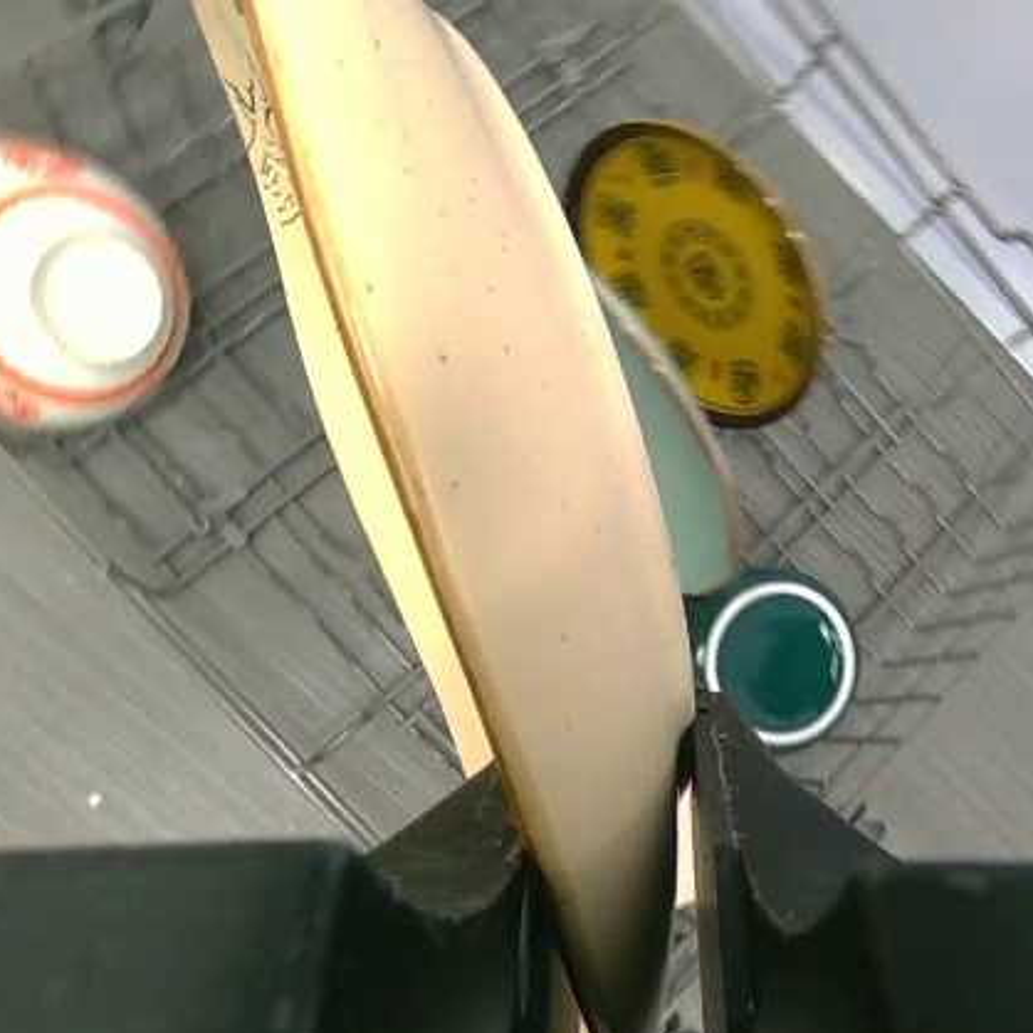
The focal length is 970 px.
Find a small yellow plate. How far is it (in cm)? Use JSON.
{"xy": [678, 223], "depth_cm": 44.1}
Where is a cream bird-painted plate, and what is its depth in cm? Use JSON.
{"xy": [465, 371], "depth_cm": 7.9}
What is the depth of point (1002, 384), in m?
0.581
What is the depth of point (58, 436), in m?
0.429
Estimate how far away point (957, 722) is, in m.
0.543
